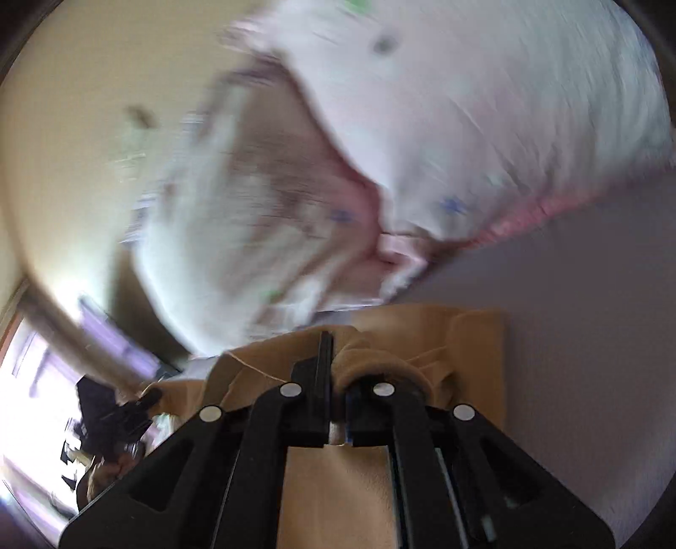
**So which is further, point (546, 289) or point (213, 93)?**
point (213, 93)

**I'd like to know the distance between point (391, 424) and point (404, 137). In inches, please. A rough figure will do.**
about 9 inches

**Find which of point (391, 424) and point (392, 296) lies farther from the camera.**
point (392, 296)

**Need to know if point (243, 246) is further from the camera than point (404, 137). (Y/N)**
Y

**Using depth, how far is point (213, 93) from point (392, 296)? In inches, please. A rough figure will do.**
about 12 inches

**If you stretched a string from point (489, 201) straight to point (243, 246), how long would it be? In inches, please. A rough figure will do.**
about 11 inches

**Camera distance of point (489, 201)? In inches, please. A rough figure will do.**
about 8 inches

